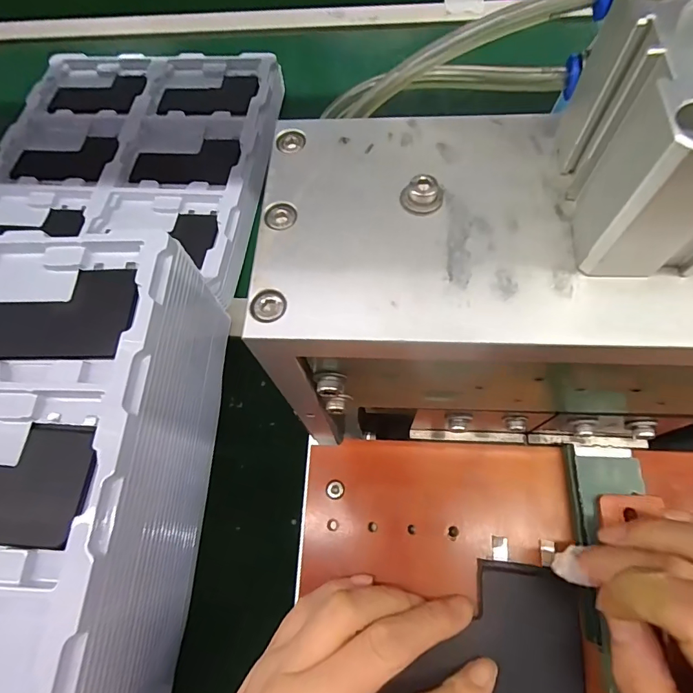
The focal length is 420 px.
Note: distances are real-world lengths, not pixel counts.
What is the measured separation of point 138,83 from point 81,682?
55.6 centimetres

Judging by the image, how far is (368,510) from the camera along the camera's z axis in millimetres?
219

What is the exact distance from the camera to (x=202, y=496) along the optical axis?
0.325 metres

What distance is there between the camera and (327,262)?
0.118m

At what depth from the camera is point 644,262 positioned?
10.2 cm

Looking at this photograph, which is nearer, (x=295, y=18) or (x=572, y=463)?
(x=572, y=463)

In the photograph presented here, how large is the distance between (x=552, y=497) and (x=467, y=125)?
0.176 meters

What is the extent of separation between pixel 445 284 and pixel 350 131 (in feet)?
0.205

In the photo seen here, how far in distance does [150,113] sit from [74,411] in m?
0.373

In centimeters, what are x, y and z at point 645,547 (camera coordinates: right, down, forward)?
(11.8, 7.9, 16.7)

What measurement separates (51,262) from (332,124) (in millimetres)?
238

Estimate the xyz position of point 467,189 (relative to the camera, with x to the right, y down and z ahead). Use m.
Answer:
(0.035, -0.046, 0.124)

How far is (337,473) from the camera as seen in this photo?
0.224 meters

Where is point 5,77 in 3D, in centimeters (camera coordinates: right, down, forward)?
(-61.6, -48.6, 76.6)

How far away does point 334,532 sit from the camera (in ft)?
0.700

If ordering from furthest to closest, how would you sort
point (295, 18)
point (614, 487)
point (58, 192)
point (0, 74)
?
point (0, 74)
point (295, 18)
point (58, 192)
point (614, 487)

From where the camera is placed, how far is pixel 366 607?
17.4 cm

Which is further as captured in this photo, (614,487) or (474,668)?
(614,487)

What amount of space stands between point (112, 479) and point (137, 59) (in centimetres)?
51.9

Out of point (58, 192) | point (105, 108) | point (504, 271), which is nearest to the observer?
point (504, 271)

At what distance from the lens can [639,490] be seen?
0.203 meters

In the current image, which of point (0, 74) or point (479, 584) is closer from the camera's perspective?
point (479, 584)

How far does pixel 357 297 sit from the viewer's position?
114 millimetres
